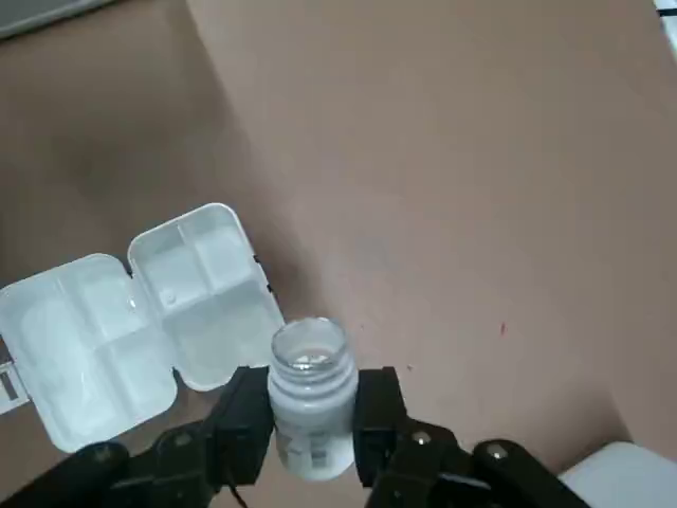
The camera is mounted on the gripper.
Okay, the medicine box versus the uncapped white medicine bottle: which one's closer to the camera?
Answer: The uncapped white medicine bottle is closer to the camera.
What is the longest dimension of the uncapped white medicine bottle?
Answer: Somewhere around 5.4 cm.
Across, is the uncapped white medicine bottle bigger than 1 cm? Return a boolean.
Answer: True
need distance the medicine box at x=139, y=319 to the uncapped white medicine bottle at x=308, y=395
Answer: It's about 18.9 cm.
